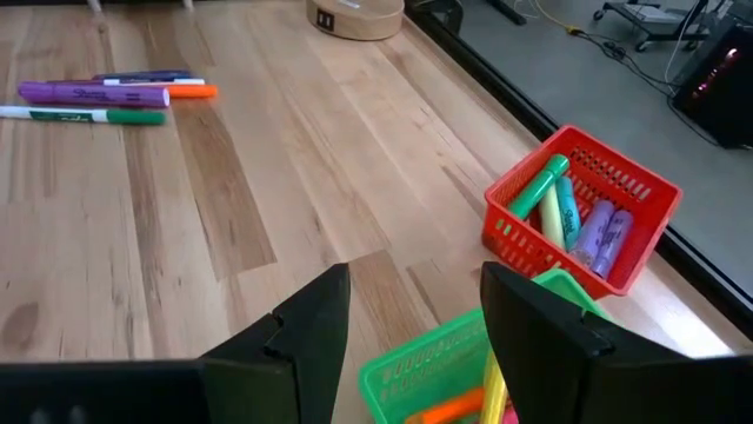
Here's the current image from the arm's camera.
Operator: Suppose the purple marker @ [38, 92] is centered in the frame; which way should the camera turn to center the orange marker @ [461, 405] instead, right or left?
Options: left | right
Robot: right
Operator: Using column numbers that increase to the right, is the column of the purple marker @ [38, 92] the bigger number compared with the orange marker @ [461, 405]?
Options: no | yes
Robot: no
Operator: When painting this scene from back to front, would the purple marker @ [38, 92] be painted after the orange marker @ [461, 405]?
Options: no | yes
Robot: no
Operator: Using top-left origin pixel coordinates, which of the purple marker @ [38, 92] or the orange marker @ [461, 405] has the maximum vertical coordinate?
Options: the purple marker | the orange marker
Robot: the orange marker
